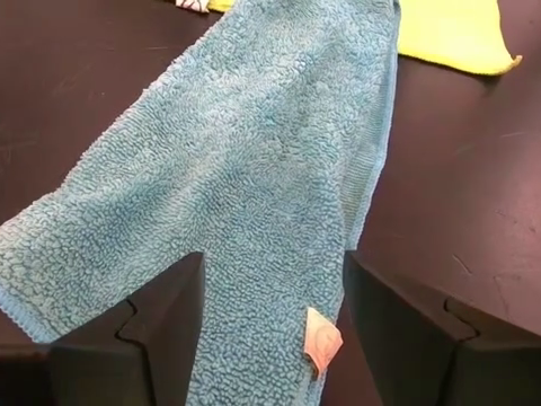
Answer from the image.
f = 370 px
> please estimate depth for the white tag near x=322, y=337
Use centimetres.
14.7 cm.
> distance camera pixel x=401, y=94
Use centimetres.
25.3 cm.
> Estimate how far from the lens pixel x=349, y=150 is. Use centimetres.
20.0 cm.
